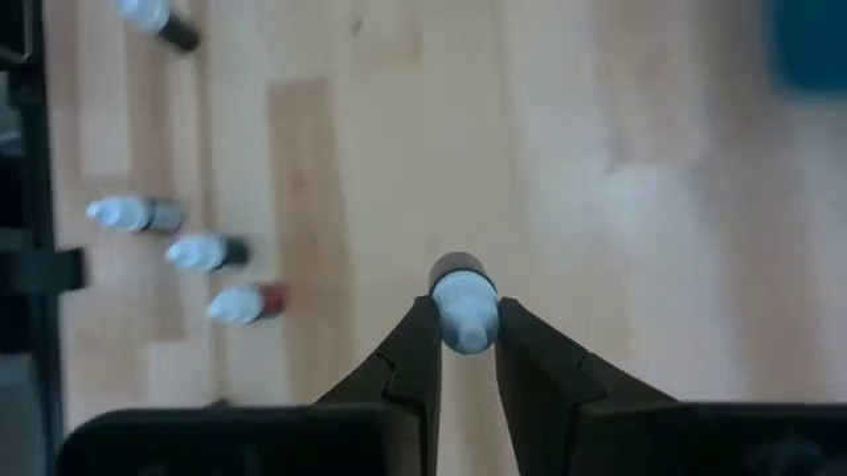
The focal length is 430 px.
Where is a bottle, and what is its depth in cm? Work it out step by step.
Pixel: (130, 213)
Edge pixels: (86, 210), (184, 217)
Size in pixels = √((184 − 86)² + (217 − 210)²) = 98 px
Physical size ≈ 4.8 cm
Distance from the camera = focal length × physical size ÷ size in pixels = 430 × 4.8 ÷ 98 = 21.1 cm
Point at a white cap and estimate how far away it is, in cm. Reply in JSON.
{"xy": [463, 292], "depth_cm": 10.0}
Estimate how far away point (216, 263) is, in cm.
21.0
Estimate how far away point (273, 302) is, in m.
0.22
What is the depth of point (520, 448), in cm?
8.3
